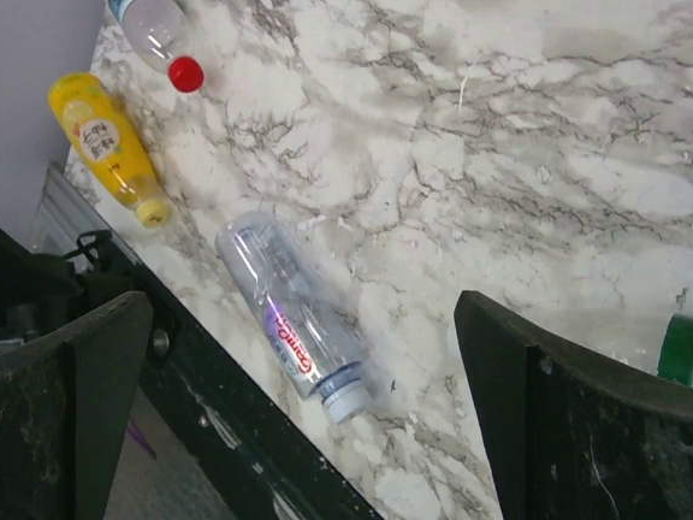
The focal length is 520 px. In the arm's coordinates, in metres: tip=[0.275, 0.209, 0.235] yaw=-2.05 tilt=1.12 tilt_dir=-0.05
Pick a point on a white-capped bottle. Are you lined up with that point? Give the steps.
White-capped bottle: pixel (314, 344)
Spot straight below the gripper: (546, 283)
Error right in the picture ≈ -0.146 m
Error up in the picture ≈ -0.043 m
Picture right, in the arm's axes = (cos(yaw), sin(yaw)) = (cos(-2.05), sin(-2.05)) = (-0.461, -0.887)
Picture up, in the arm's axes = (-sin(yaw), cos(yaw)) = (0.887, -0.461)
Move = error right × picture right + error up × picture up = -0.146 × (-0.461, -0.887) + (-0.043) × (0.887, -0.461) = (0.029, 0.149) m
Target = tip + move = (0.275, 0.209) + (0.029, 0.149) = (0.304, 0.358) m
Distance to move = √(0.029² + 0.149²) = 0.152 m
Lined up (within 0.02 m)? 0.152 ≥ 0.02, so no
